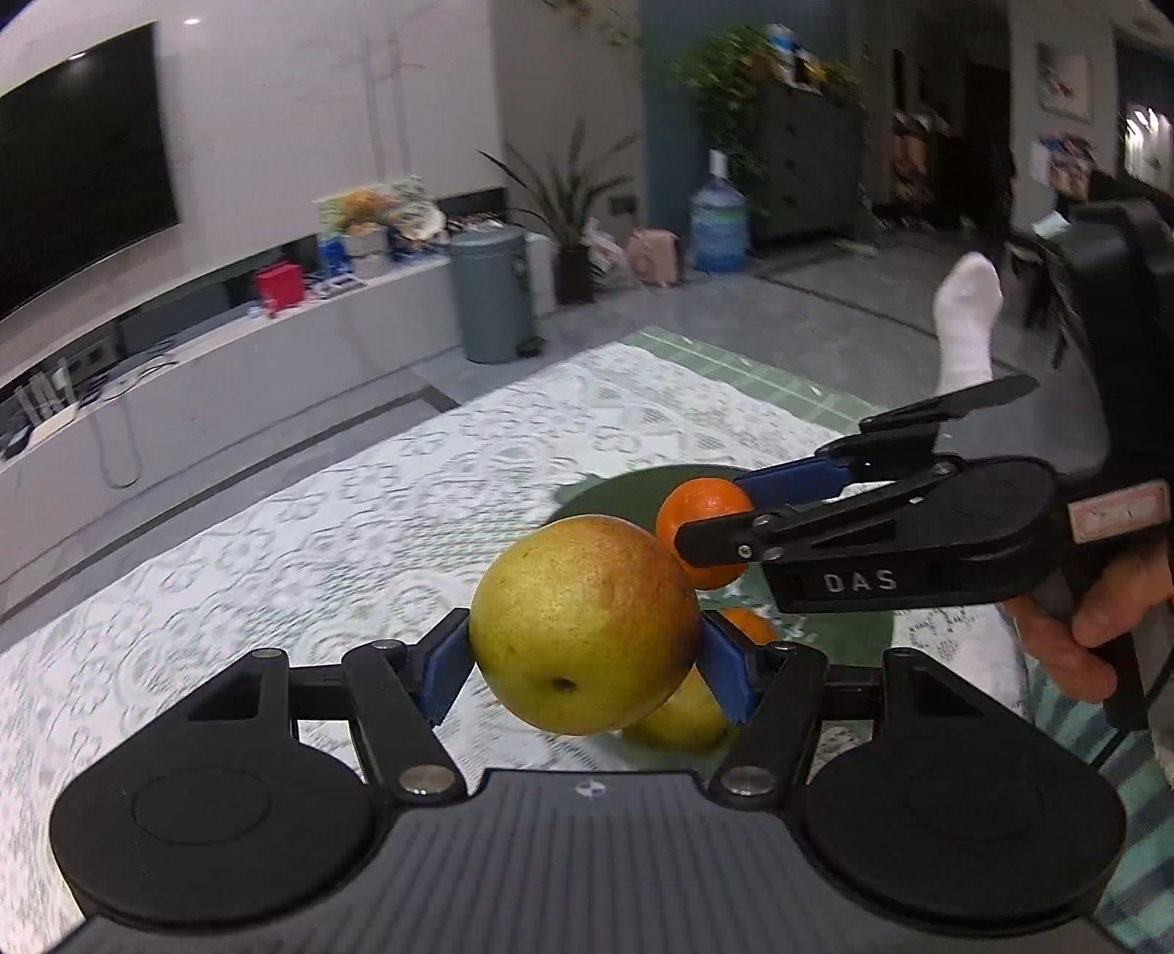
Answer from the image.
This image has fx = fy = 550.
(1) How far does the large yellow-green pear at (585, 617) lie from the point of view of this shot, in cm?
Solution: 11.9 centimeters
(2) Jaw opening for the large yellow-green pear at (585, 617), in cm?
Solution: 5.5 centimeters
